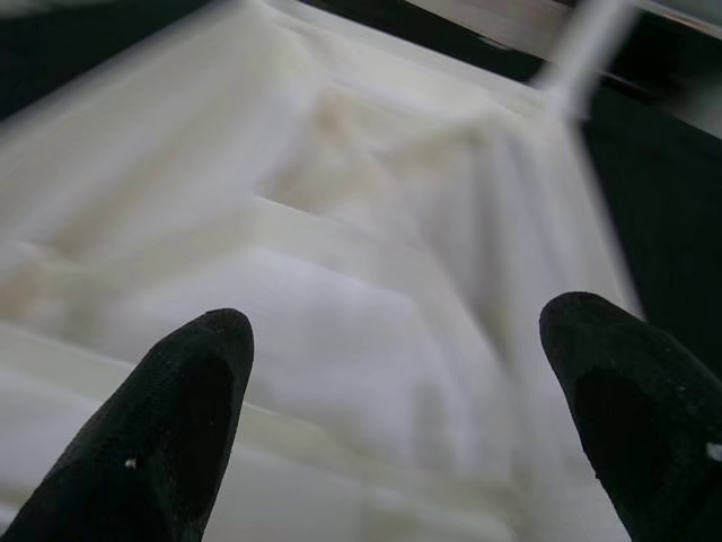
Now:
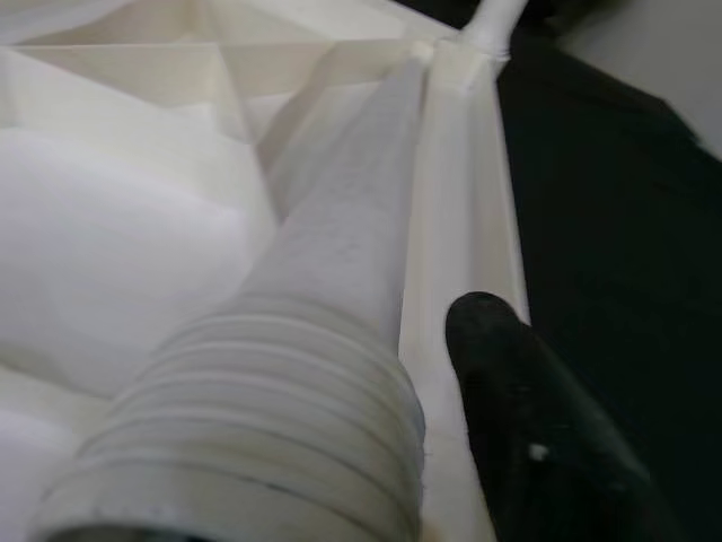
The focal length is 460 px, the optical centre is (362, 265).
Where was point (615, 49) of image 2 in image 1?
out of view
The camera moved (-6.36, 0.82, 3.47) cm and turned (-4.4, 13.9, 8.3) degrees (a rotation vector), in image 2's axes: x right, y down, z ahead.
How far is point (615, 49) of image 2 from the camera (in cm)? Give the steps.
Same point in image 1: out of view, so can't triangulate
Depth ≈ 81.9 cm
